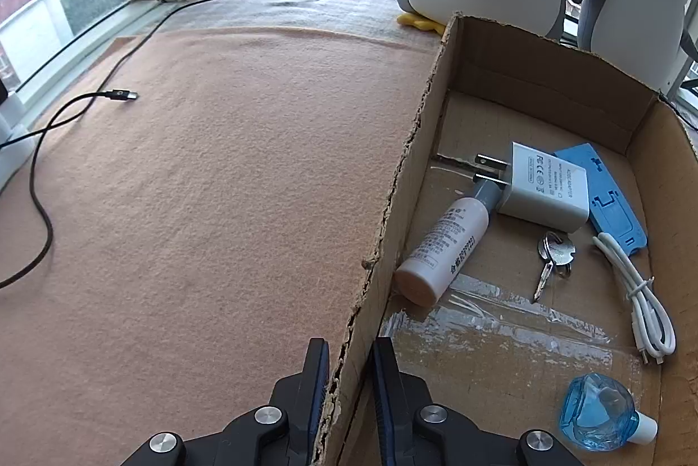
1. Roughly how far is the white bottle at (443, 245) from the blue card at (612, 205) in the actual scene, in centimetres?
12.8 cm
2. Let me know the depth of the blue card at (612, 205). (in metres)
0.163 m
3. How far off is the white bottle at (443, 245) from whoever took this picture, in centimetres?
13.2 cm
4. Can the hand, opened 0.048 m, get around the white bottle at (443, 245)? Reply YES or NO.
YES
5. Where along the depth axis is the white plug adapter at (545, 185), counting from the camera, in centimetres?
14.8 cm
